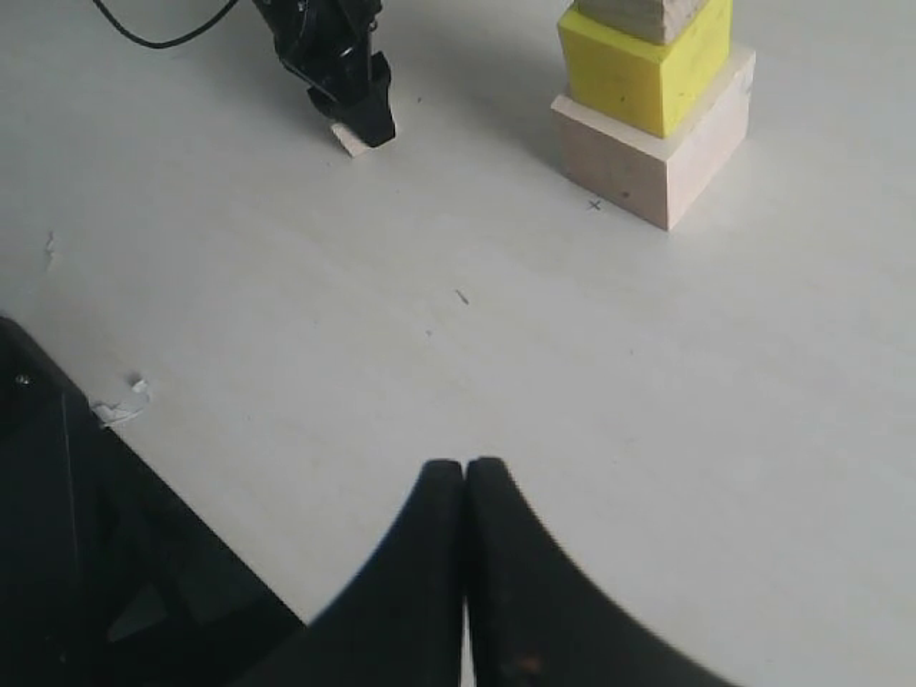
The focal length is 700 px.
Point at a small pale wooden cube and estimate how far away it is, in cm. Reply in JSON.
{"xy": [650, 175], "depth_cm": 40.0}
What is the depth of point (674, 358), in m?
0.416
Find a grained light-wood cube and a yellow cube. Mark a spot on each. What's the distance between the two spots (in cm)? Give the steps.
Grained light-wood cube: pixel (656, 22), depth ≈ 32.0 cm
Yellow cube: pixel (647, 85), depth ≈ 34.8 cm
Gap in the image plane ≈ 1.9 cm
Depth gap = 34.8 − 32.0 = 2.8 cm
Distance = √(gap in the image plane² + depth gap²) = √(1.9² + 2.8²) = 3.4 cm
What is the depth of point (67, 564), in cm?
51.4
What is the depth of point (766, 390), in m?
0.395
